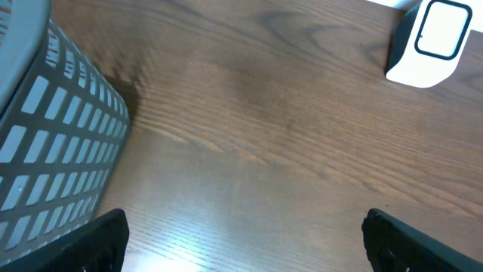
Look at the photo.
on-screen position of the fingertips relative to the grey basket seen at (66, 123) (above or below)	below
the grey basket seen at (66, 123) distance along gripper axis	12.4 cm
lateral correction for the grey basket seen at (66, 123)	left by 15.3 cm
